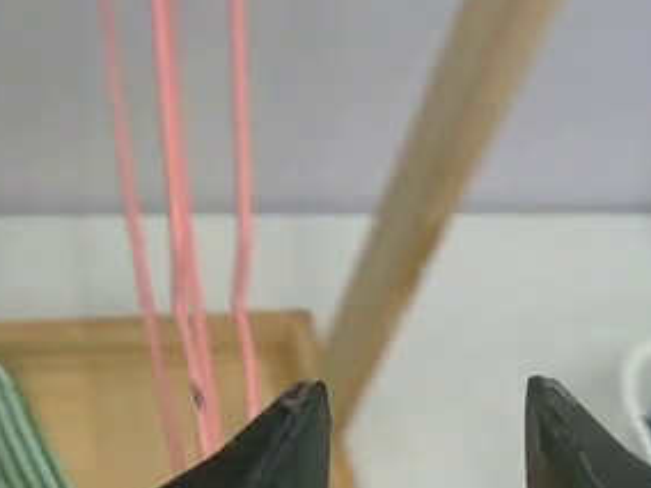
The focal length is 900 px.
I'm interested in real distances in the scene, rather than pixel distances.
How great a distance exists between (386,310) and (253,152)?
34.4 centimetres

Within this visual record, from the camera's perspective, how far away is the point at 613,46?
807 mm

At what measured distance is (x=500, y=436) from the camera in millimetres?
742

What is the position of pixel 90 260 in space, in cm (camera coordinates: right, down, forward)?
(-19.5, 1.4, 77.5)

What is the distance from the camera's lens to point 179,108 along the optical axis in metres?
0.74

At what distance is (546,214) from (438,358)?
26.1 centimetres

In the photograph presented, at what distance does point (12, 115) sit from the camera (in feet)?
2.37

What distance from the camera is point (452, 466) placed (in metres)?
0.71

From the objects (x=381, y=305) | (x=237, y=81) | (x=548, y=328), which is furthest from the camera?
(x=548, y=328)

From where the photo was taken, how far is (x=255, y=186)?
839 mm

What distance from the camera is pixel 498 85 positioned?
0.39 metres

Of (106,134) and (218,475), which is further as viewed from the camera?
(106,134)

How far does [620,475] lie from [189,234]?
2.305 feet

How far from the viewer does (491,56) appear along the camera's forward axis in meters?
0.38

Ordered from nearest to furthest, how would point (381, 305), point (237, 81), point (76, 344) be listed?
point (381, 305)
point (76, 344)
point (237, 81)

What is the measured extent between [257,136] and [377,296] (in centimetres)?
33.1

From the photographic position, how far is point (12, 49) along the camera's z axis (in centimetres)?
67.7

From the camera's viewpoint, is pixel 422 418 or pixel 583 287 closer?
pixel 422 418

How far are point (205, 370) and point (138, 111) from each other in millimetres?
217

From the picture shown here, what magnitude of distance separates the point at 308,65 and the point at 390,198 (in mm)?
293

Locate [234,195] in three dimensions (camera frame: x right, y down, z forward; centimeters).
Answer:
(-8.1, -4.3, 83.7)

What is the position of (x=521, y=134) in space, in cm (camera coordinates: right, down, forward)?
(19.2, -10.7, 86.5)

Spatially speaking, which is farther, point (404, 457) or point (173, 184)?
point (173, 184)
